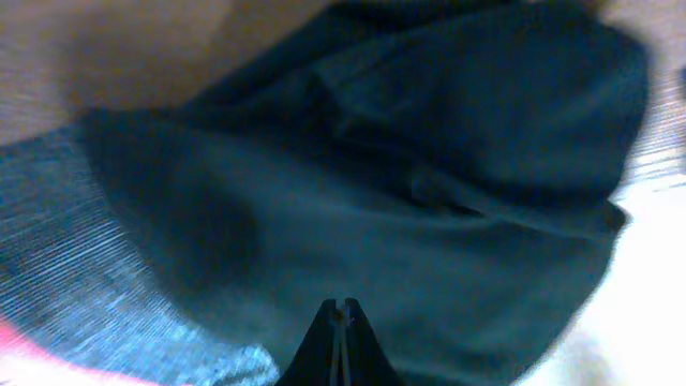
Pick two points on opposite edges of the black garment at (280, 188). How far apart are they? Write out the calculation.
Physical span ≈ 23.7 cm
Endpoints: (104, 185), (607, 196)
Apparent span = √((607 - 104)² + (196 - 185)²) = 503 px
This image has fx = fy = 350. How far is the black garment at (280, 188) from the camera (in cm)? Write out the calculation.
Depth = focal length · physical span / apparent span = 350 · 23.7 / 503 = 16.5 cm
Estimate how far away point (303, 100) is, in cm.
14.9
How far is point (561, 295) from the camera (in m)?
0.18
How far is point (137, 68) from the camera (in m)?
0.14
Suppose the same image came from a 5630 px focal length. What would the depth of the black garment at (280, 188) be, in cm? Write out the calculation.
Depth = focal length · physical span / apparent span = 5630 · 23.7 / 503 = 265.3 cm
